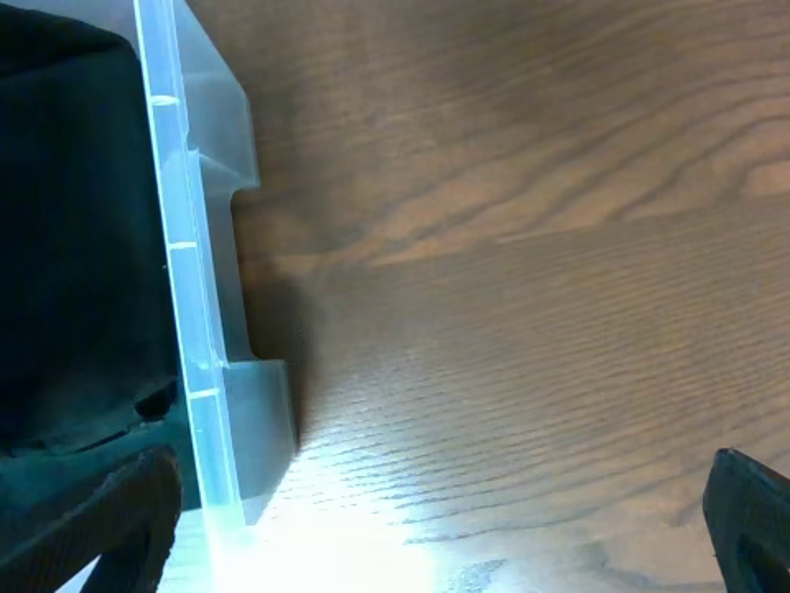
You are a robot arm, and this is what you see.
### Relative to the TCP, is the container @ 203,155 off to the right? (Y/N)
N

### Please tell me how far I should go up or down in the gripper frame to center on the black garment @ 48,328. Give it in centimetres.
4.4 down

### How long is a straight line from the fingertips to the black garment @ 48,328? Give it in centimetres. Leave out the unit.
23.3

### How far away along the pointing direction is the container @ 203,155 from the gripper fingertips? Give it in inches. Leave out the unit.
5.4

